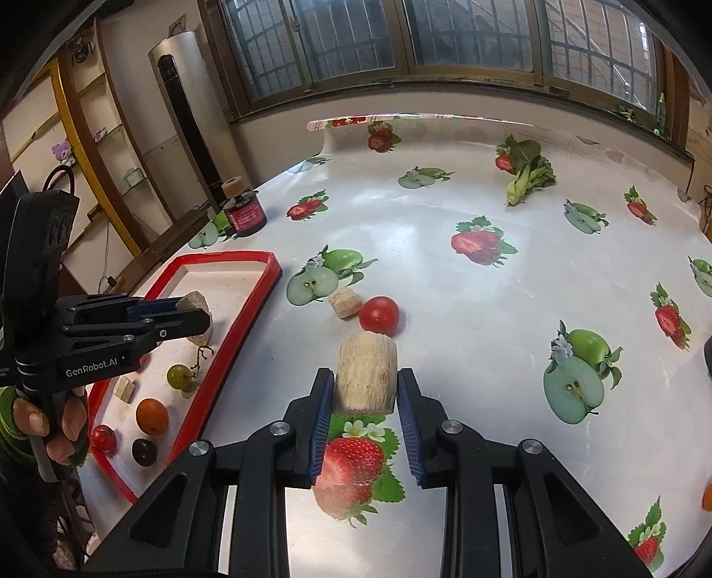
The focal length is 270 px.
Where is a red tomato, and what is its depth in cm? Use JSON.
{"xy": [379, 315], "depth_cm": 21.2}
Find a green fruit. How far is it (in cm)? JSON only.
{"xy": [312, 283], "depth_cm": 29.0}
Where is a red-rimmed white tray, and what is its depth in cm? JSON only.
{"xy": [236, 282], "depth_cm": 31.7}
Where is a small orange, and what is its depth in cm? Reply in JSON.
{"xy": [151, 414], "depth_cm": 18.2}
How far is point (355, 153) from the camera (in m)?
0.53
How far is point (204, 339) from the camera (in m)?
0.25
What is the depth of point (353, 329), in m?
0.24
